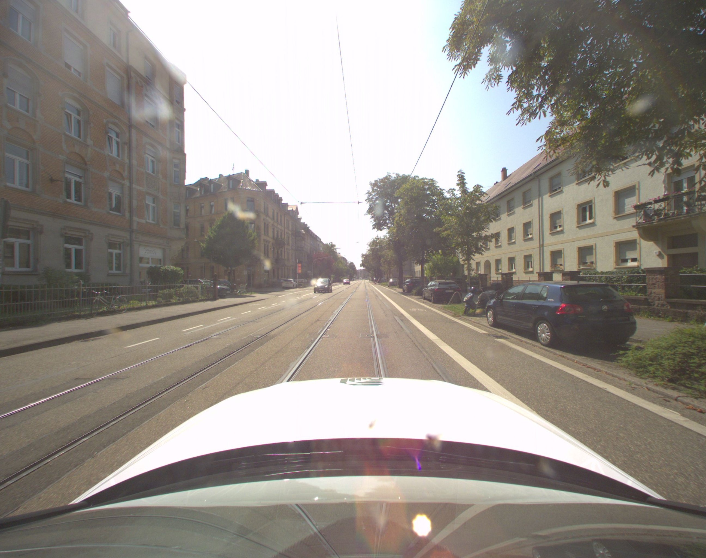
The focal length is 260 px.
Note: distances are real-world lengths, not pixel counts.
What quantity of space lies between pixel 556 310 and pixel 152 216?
2681cm

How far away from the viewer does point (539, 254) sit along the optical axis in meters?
22.9

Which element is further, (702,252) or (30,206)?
(30,206)

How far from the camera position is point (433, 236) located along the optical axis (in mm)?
21604

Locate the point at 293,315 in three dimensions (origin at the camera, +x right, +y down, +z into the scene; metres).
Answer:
(-2.73, 1.60, 11.23)

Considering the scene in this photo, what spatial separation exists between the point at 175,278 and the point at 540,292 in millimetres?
21061

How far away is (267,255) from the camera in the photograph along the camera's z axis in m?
45.5

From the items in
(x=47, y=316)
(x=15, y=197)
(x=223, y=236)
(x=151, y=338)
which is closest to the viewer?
(x=151, y=338)

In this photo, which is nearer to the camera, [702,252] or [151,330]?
[151,330]

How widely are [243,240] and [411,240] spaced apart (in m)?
17.3

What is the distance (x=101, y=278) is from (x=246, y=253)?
12.0m

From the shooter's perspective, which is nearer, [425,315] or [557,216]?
[425,315]

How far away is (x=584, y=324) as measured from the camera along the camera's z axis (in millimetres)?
5564

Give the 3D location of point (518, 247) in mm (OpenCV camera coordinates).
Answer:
(15805, -2867, 25968)

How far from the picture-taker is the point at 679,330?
159 inches

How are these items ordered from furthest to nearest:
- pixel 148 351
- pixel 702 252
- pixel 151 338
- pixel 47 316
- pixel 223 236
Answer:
pixel 223 236 > pixel 702 252 > pixel 47 316 > pixel 151 338 > pixel 148 351

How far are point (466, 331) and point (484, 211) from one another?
324 inches

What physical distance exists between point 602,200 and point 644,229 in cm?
398

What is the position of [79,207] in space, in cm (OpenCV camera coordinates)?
(-1653, -411, 1567)

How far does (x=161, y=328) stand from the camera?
900cm

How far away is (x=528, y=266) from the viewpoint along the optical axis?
24.9 metres

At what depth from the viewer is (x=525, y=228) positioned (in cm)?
2492

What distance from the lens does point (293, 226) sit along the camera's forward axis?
63.7m
